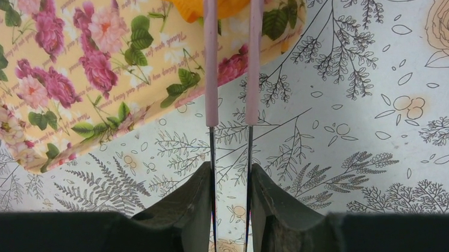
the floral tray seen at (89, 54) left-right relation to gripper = Left
